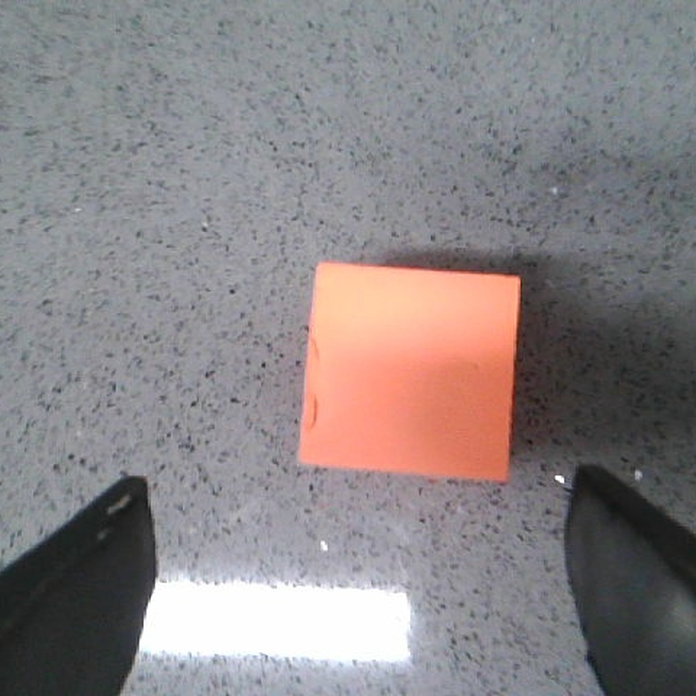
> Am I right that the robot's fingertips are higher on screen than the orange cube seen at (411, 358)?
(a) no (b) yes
(a)
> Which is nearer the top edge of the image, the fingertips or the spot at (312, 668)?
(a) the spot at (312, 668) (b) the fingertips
(b)
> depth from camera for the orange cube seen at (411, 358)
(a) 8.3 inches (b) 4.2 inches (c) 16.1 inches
(a)
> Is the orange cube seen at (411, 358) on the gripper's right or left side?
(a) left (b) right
(b)
